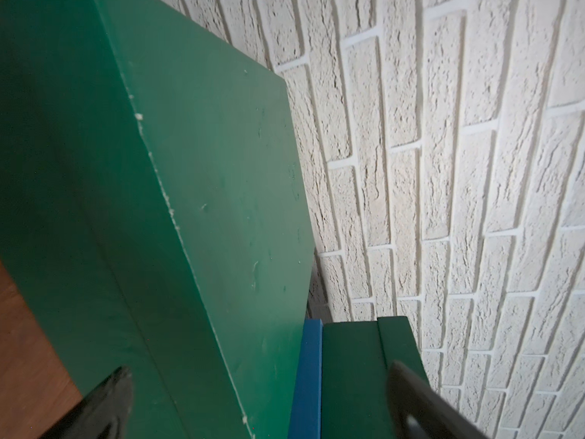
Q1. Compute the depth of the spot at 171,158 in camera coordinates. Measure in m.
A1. Around 0.093 m

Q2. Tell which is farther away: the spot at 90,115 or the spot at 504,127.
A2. The spot at 504,127

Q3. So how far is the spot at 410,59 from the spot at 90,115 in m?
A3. Around 0.382 m

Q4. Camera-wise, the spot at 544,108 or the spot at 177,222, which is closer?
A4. The spot at 177,222

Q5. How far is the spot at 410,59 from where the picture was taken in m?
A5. Around 0.352 m

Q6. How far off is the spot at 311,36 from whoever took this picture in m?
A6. Around 0.345 m

